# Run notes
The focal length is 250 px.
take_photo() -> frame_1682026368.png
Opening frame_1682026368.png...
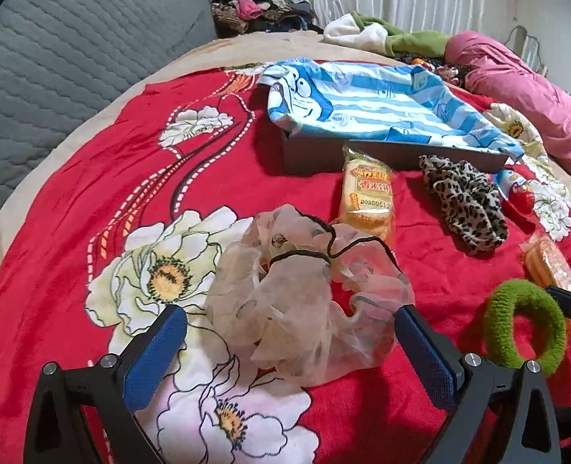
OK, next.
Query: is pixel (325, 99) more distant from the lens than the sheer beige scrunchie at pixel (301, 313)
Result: yes
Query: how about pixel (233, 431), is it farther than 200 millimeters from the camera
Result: no
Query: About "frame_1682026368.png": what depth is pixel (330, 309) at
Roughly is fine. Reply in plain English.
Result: I'd say 100 millimeters.
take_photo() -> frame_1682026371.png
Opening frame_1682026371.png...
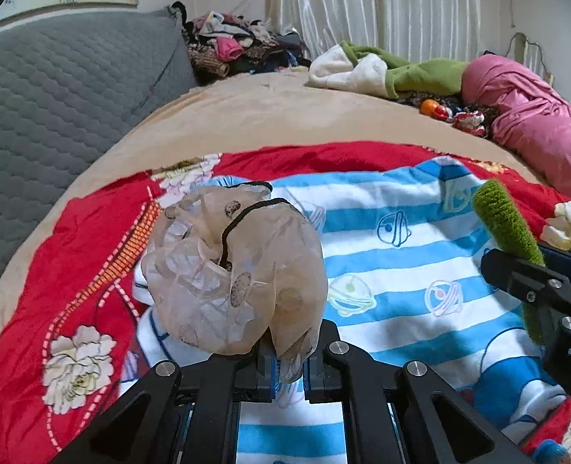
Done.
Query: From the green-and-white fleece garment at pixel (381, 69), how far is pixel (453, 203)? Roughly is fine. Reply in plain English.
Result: Best guess: 689 millimeters.
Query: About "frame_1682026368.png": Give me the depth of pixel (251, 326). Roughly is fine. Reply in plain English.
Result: 95 millimeters, roughly.
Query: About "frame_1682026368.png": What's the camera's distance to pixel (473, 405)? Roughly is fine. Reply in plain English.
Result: It's about 41 millimeters away.
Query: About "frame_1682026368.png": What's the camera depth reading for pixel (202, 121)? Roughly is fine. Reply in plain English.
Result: Somewhere near 286 millimeters.
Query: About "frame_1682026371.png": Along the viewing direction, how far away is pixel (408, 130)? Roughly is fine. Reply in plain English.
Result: Looks like 451 millimeters.
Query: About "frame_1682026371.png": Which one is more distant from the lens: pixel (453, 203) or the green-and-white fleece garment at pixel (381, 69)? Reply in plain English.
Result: The more distant is the green-and-white fleece garment at pixel (381, 69).
